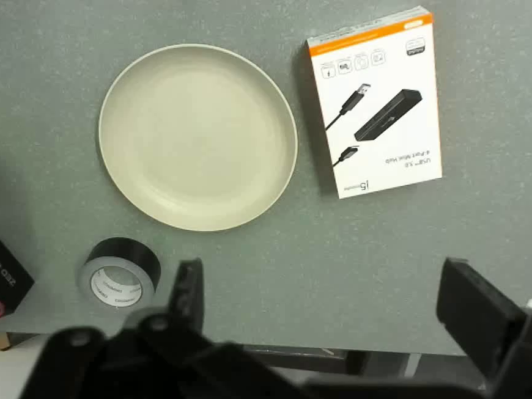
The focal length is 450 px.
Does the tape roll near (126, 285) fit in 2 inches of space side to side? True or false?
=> False.
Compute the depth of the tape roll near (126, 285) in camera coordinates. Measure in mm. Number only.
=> 738
